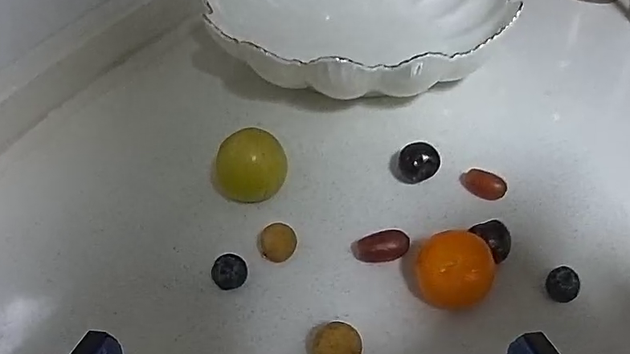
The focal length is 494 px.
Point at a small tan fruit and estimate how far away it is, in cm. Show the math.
Position in the image: (334, 347)
Edge pixels: (306, 348), (362, 348)
Apparent span = 362 - 306 = 56 px
Physical span ≈ 2.9 cm
Depth = focal length · physical span / apparent span = 494 · 2.9 / 56 = 25.6 cm
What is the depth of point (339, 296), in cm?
28.3
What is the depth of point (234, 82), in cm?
42.4
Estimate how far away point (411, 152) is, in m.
0.325
